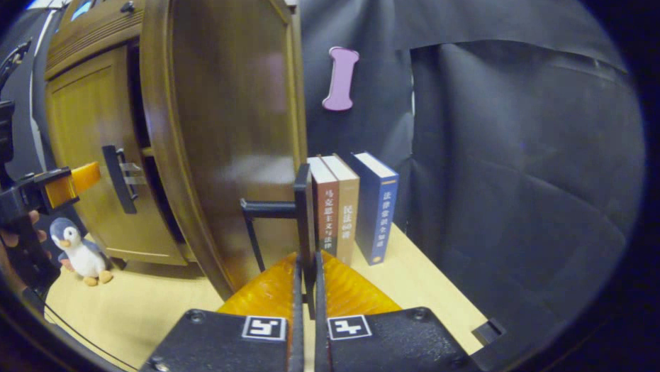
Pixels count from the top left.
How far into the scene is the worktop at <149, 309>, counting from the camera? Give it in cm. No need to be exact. 34 centimetres
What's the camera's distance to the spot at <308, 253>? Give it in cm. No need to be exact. 12 centimetres
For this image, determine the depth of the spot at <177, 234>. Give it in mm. 395 millimetres
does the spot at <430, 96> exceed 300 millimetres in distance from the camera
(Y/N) Y
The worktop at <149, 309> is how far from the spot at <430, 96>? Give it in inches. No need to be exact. 48 inches
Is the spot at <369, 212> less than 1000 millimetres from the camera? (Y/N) Y
